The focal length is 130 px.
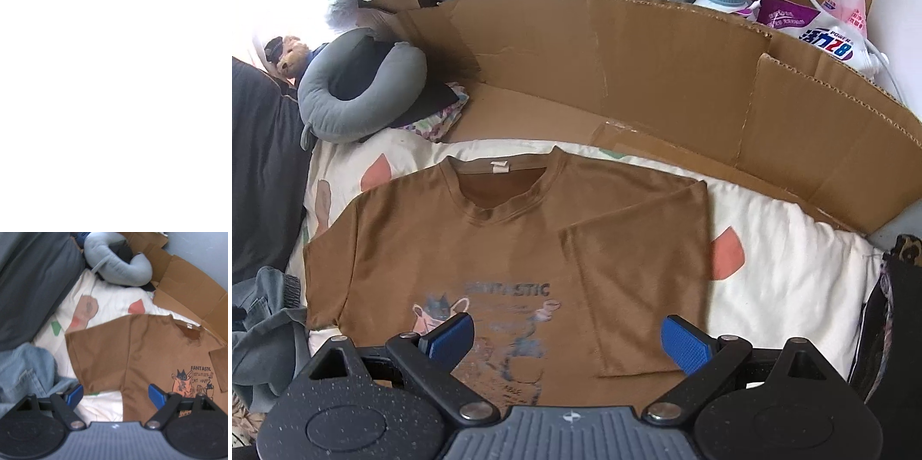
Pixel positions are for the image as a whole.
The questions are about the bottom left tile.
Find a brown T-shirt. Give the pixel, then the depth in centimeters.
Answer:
(152,358), 37.8 centimeters

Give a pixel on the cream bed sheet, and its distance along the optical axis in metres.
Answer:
(113, 302), 0.399 metres

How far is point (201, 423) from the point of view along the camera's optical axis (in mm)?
47

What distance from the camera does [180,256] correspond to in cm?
42.1

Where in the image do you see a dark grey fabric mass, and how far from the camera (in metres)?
(17, 290), 0.224 metres

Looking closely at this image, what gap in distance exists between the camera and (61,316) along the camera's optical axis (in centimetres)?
39.7

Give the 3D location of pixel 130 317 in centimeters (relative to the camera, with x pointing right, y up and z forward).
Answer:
(5.1, 8.8, 39.2)

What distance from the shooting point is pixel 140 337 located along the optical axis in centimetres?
38.7

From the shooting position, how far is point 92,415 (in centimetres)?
28.5

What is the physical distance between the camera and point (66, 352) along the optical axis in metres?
0.35

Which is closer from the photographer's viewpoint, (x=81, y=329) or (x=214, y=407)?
(x=214, y=407)

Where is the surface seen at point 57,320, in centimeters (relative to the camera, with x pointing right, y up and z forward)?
(-18.5, 8.6, 39.0)

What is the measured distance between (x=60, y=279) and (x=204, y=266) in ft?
1.92

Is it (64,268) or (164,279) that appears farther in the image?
(164,279)

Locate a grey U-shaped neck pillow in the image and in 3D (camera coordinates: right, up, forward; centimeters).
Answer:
(116, 272), at (0.9, 23.1, 35.8)

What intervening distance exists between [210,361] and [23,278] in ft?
2.22

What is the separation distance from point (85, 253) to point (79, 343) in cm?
30.6

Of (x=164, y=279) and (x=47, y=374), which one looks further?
(x=164, y=279)

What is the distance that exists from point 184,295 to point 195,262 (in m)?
0.18

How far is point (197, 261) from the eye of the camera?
39.2 cm

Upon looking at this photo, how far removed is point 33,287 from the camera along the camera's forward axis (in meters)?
0.27
